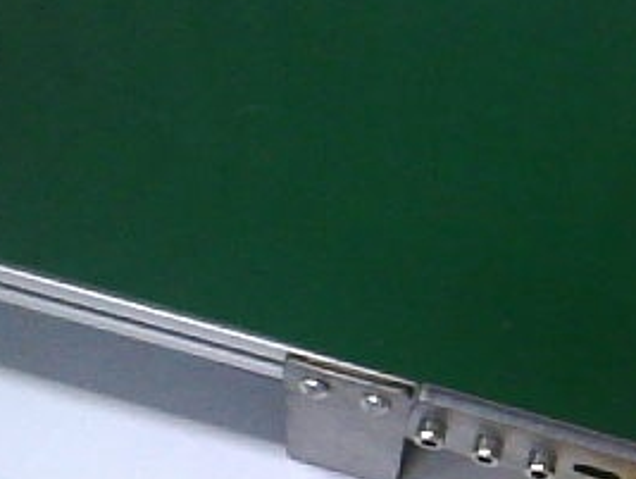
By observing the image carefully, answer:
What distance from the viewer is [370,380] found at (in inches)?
11.25

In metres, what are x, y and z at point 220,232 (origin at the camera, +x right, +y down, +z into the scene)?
(-0.025, -0.002, 0.304)

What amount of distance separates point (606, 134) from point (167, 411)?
0.498 feet

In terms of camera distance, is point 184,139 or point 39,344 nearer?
point 184,139

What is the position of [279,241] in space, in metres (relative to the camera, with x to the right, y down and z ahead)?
(-0.010, 0.001, 0.303)

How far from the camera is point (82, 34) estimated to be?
1.098ft

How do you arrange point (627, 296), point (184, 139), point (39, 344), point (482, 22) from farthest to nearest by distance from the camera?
point (39, 344), point (482, 22), point (184, 139), point (627, 296)

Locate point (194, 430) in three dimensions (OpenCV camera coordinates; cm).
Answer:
(-3.7, 5.7, 35.1)

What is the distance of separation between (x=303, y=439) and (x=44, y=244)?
88 mm

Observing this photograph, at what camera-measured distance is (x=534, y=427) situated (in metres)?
0.277

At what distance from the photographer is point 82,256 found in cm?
30.0

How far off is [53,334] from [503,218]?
5.75 inches

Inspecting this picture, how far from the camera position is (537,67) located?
0.332m

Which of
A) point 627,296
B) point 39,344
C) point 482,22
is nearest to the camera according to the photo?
point 627,296

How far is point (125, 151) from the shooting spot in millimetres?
316

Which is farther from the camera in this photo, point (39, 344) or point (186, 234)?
point (39, 344)

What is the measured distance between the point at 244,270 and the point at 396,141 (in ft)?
0.185

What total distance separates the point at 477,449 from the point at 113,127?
0.419ft

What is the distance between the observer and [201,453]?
1.140 ft

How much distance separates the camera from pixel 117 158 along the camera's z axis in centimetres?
31.5

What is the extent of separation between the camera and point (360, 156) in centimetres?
31.6
